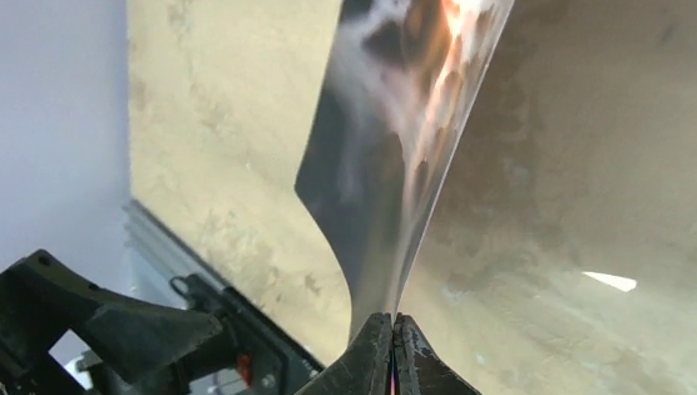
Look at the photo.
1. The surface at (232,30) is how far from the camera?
52.9 cm
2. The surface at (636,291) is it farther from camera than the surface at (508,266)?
no
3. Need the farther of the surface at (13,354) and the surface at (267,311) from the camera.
the surface at (267,311)
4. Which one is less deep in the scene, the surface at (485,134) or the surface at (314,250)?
the surface at (485,134)
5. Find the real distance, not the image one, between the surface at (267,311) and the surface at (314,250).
11.7 cm
